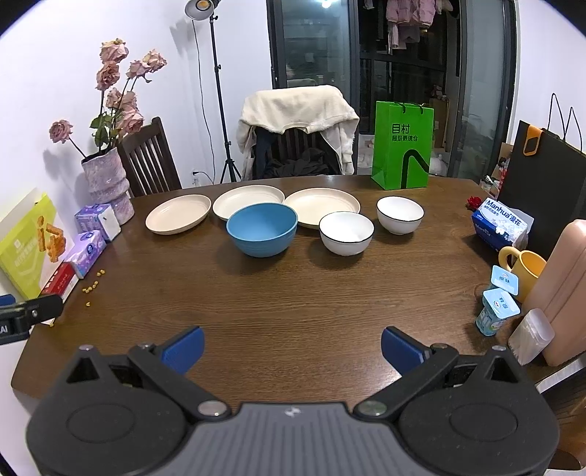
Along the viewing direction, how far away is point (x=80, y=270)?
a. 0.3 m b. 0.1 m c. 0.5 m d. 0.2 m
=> c
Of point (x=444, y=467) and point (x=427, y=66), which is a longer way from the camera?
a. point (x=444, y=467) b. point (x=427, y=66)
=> b
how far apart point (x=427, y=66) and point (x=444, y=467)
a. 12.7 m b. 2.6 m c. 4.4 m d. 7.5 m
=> c
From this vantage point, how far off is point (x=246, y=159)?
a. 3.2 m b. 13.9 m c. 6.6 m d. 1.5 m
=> d
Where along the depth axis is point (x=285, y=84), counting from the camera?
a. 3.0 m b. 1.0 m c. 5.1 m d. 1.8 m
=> d
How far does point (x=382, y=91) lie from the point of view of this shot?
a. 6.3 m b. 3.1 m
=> b
